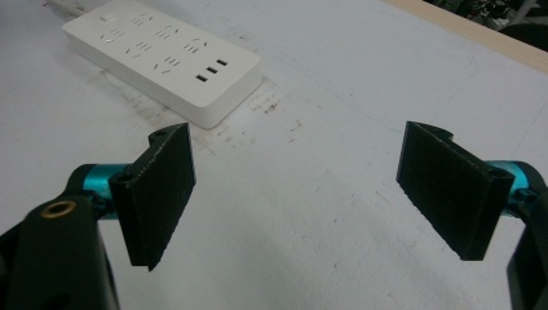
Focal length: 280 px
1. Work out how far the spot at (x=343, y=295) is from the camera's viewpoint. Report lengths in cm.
Close to 18 centimetres.
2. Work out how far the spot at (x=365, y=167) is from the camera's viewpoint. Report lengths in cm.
Close to 24 centimetres.
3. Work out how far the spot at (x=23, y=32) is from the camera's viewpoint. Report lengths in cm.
Close to 35 centimetres.
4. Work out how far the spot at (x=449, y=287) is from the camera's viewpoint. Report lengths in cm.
Close to 18 centimetres.
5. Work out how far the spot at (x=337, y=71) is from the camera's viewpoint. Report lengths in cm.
Close to 31 centimetres.
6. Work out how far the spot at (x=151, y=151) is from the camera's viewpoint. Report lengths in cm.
Close to 9 centimetres.
